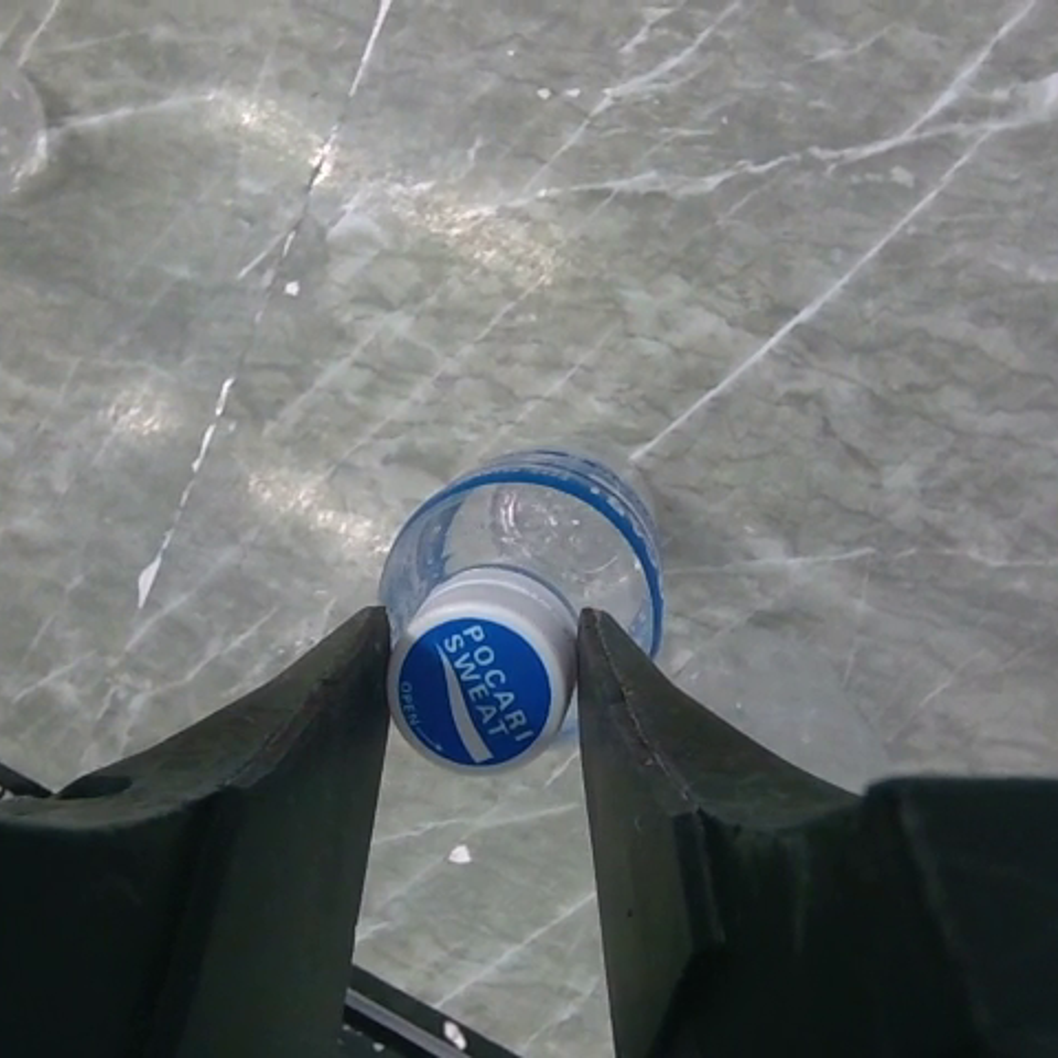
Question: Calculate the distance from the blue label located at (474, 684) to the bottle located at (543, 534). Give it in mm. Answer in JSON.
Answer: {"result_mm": 45}

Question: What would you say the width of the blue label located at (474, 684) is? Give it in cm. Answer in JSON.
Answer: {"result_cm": 2.4}

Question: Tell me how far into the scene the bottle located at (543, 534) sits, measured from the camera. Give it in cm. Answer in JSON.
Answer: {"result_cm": 17.0}

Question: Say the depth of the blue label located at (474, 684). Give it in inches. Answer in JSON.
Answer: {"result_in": 5.2}

